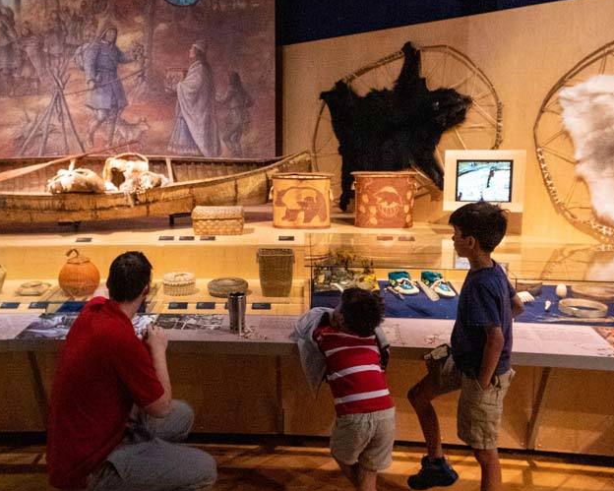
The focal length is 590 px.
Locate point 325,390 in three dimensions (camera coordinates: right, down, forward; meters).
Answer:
(0.10, 0.91, 3.86)

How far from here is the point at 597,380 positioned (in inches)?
150

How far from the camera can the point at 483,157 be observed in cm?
558

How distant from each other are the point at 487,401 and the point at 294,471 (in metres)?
1.34

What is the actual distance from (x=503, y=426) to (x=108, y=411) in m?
2.52

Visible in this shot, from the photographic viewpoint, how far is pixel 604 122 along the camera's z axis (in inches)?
210

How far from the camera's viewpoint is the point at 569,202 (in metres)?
5.72

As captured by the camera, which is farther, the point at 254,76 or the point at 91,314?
the point at 254,76

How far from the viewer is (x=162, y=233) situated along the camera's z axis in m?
5.18

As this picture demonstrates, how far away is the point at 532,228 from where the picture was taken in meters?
5.93

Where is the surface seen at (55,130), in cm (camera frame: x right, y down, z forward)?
(-306, -140, 675)

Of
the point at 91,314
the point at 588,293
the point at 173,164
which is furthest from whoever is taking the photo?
the point at 173,164

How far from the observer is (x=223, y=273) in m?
4.59

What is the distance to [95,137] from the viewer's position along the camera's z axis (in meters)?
6.97

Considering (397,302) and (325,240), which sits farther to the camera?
(325,240)

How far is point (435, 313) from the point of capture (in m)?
3.64

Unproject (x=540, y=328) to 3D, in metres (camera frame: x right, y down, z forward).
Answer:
(1.30, 0.45, 3.51)

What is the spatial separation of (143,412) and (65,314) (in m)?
1.03

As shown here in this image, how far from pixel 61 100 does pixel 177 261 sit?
3423 mm

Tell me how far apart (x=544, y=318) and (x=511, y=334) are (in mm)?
900

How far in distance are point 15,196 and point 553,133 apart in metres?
4.95

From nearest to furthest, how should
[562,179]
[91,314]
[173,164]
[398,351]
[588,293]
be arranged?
[91,314]
[398,351]
[588,293]
[562,179]
[173,164]

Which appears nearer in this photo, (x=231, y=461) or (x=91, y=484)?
(x=91, y=484)
